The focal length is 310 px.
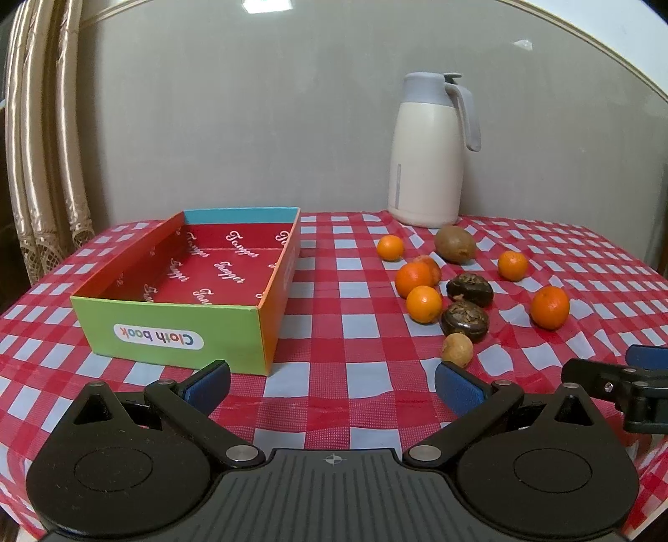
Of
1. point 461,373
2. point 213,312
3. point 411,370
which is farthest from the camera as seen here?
point 411,370

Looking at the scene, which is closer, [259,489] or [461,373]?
[259,489]

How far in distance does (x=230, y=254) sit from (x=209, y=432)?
339 mm

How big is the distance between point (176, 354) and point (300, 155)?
1.528ft

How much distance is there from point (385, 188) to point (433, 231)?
0.159m

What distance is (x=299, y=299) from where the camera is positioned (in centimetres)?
29.6

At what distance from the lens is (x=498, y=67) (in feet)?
1.496

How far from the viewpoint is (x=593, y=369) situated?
0.112 metres

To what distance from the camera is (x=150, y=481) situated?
0.045 meters

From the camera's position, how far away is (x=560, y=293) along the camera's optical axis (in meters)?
0.234

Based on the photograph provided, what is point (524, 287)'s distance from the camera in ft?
1.021

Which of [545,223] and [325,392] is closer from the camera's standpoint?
[325,392]

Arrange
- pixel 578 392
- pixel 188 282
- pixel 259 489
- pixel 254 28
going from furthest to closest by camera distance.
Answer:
pixel 254 28 > pixel 188 282 > pixel 578 392 > pixel 259 489

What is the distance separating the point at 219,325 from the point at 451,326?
17.2 cm

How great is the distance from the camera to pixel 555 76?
0.447 m

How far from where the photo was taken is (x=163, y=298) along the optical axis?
0.284 metres

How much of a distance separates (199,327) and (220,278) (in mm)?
152

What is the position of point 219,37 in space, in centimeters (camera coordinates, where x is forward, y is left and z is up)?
(42.2, 21.9, 48.0)

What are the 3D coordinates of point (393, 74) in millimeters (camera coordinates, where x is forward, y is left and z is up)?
(477, -112, 400)

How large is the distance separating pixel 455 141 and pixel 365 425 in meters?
0.433

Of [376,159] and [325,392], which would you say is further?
[376,159]

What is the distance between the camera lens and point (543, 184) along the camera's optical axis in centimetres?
57.4

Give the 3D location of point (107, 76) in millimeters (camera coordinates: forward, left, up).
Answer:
(419, 491, 461)
